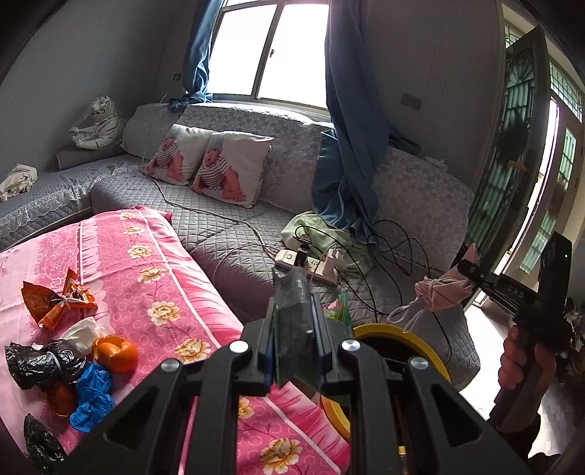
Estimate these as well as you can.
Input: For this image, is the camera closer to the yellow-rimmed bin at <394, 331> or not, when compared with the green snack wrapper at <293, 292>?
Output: no
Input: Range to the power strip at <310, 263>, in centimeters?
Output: 69.0
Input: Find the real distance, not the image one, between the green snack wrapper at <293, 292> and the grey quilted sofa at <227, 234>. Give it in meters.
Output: 0.704
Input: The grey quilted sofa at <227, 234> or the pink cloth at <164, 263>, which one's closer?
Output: pink cloth
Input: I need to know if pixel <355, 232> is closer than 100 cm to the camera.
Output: yes
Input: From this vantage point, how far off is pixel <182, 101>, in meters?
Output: 1.327
